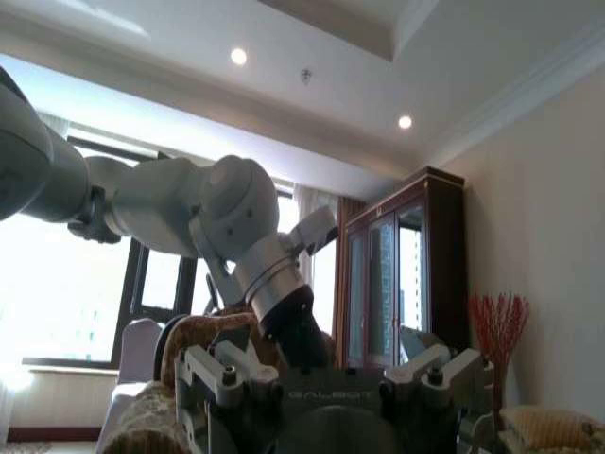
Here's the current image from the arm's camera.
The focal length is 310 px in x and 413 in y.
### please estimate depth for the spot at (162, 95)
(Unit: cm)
approximately 264.0 centimetres

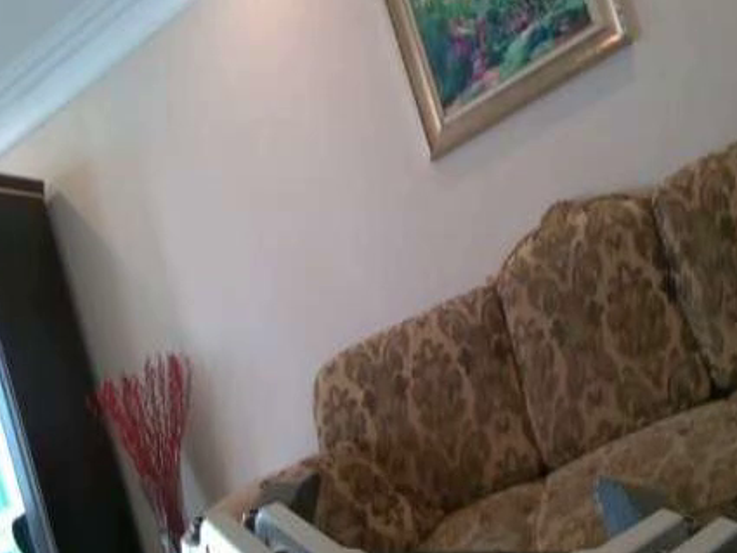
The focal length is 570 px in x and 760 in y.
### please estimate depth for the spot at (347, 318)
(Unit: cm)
approximately 228.8 centimetres

